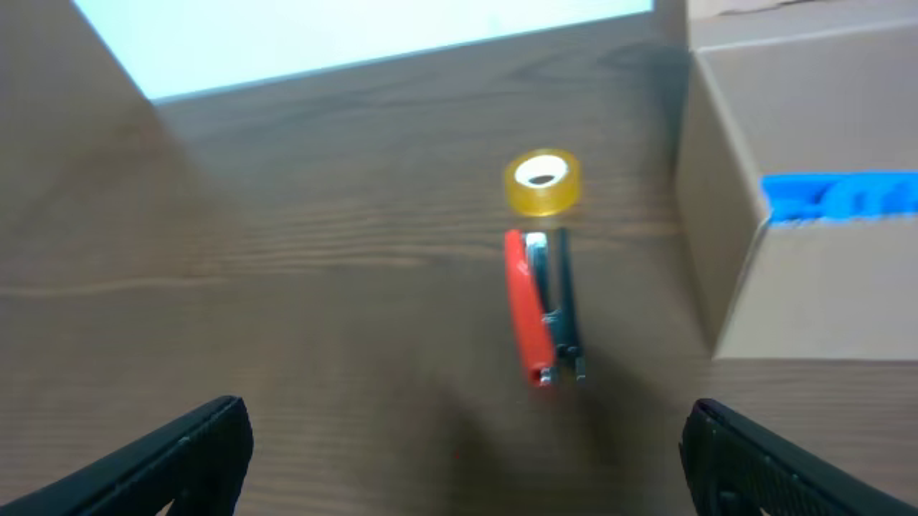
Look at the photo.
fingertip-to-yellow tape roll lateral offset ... right 60 millimeters
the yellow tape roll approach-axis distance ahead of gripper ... 268 millimeters
